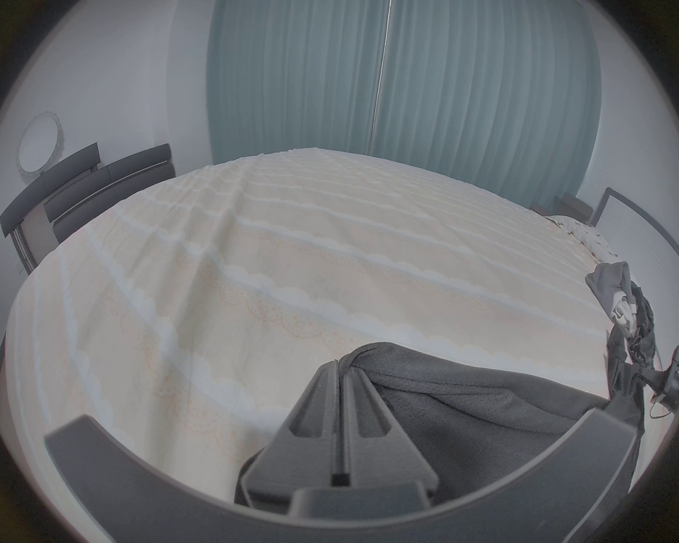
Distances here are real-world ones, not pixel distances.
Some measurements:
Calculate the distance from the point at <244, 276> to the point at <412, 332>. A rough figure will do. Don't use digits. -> Thirteen centimetres.
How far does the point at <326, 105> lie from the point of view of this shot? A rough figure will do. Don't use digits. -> One hundred one centimetres.
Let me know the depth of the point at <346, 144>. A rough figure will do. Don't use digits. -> One hundred sixteen centimetres.
